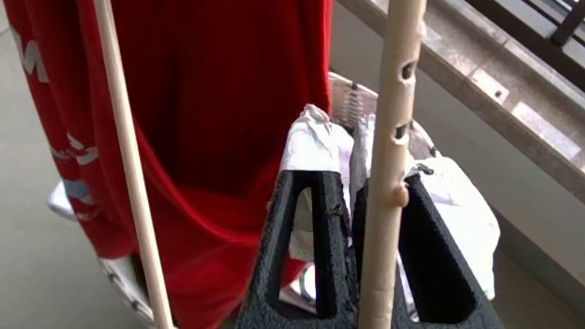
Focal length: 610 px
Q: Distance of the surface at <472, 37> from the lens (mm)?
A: 845
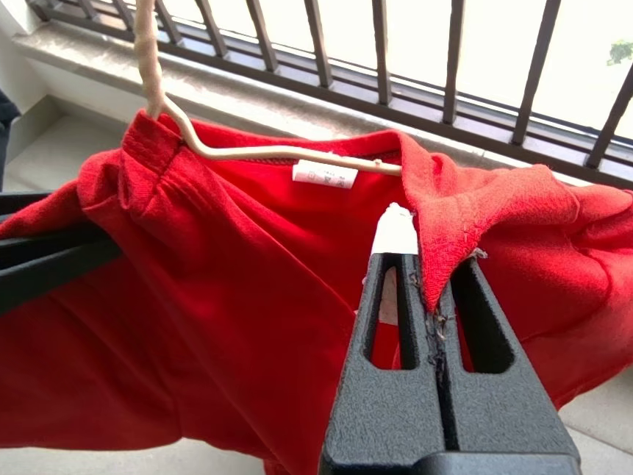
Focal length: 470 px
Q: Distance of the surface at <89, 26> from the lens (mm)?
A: 1226
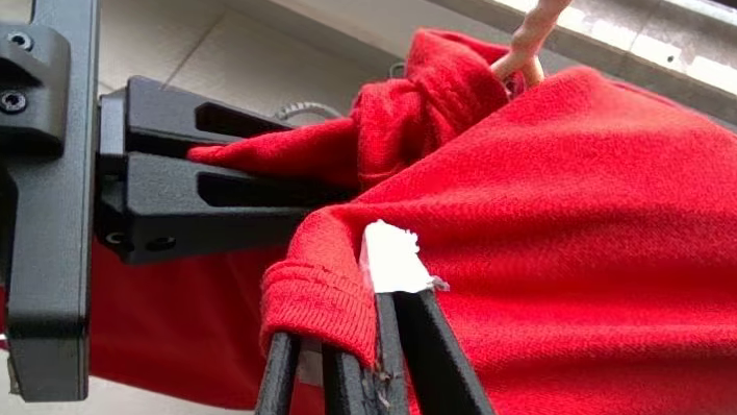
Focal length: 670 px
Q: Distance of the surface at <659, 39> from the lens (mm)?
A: 829
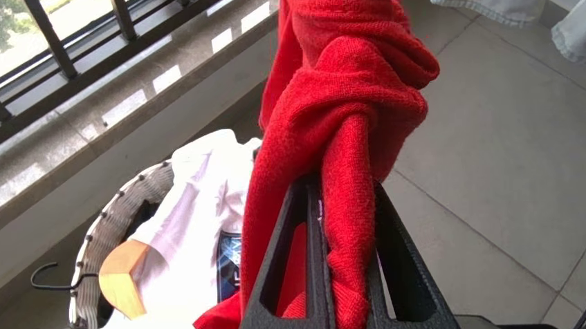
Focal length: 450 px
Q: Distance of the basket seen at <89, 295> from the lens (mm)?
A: 624
